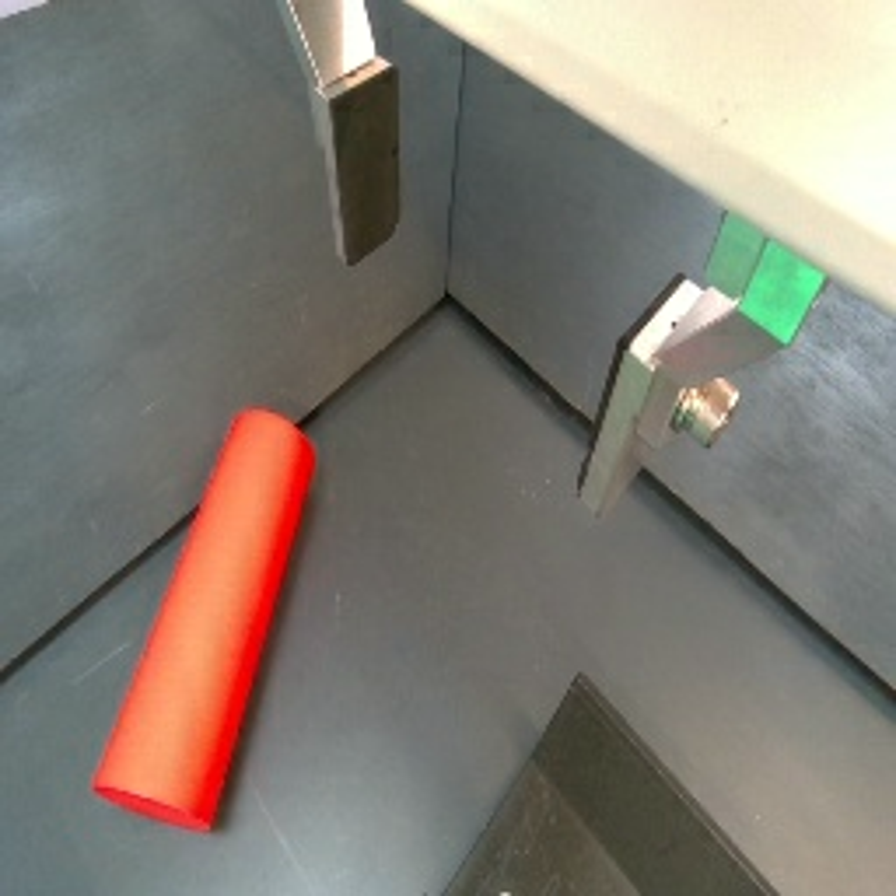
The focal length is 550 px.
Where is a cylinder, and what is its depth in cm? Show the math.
Pixel: (211, 624)
Endpoints: (165, 597), (266, 636)
Apparent span = √((266 − 165)² + (636 − 597)²) = 108 px
True span ≈ 4.8 cm
Depth = focal length × true span / apparent span = 550 × 4.8 / 108 = 24.4 cm
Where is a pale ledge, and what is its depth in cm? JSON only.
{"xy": [698, 89], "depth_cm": 6.4}
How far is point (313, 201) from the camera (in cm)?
35.2
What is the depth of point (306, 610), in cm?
30.1
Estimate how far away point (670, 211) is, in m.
0.332
